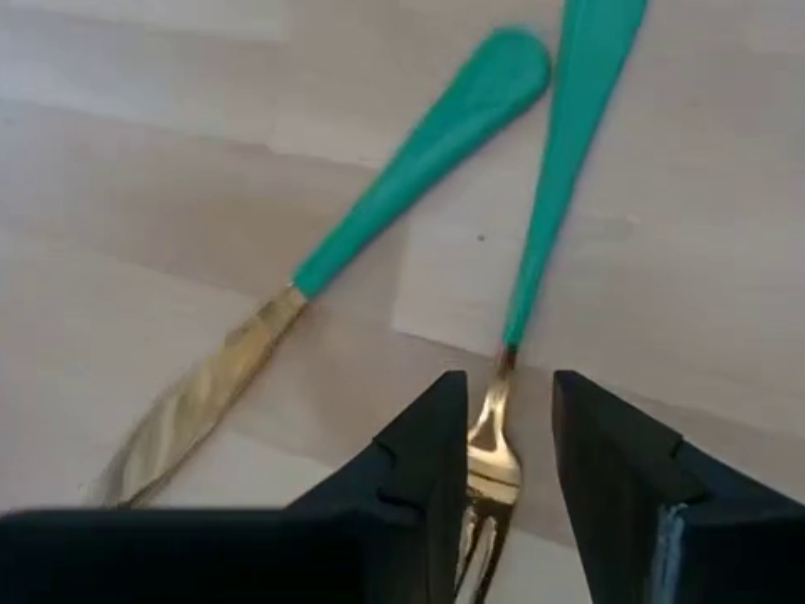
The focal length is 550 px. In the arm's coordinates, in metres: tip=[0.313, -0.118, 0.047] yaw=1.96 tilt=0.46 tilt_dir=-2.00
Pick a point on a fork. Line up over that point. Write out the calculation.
Fork: at (520, 287)
Spot straight below the gripper: (558, 359)
Offset right in the picture ≈ -0.010 m
Offset up in the picture ≈ 0.019 m
Picture right, in the arm's axes = (cos(yaw), sin(yaw)) = (cos(1.96), sin(1.96)) = (-0.379, 0.925)
Picture up, in the arm's axes = (-sin(yaw), cos(yaw)) = (-0.925, -0.379)
Move = offset right * picture right + offset up * picture up = -0.010 * (-0.379, 0.925) + 0.019 * (-0.925, -0.379) = (-0.014, -0.016) m
Target = tip + move = (0.313, -0.118) + (-0.014, -0.016) = (0.299, -0.134) m
Distance to move = sqrt((-0.014)^2 + (-0.016)^2) = 0.021 m
Lined up before the move (within 0.02 m)? 0.021 >= 0.02, so no
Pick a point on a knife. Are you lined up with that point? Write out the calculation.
Knife: at (368, 218)
Spot straight below the gripper: (558, 359)
Offset right in the picture ≈ -0.058 m
Offset up in the picture ≈ 0.041 m
Picture right, in the arm's axes = (cos(yaw), sin(yaw)) = (cos(1.96), sin(1.96)) = (-0.379, 0.925)
Picture up, in the arm's axes = (-sin(yaw), cos(yaw)) = (-0.925, -0.379)
Move = offset right * picture right + offset up * picture up = -0.058 * (-0.379, 0.925) + 0.041 * (-0.925, -0.379) = (-0.016, -0.069) m
Target = tip + move = (0.313, -0.118) + (-0.016, -0.069) = (0.297, -0.187) m
Distance to move = sqrt((-0.016)^2 + (-0.069)^2) = 0.071 m
Lined up (within 0.02 m)? 0.071 >= 0.02, so no
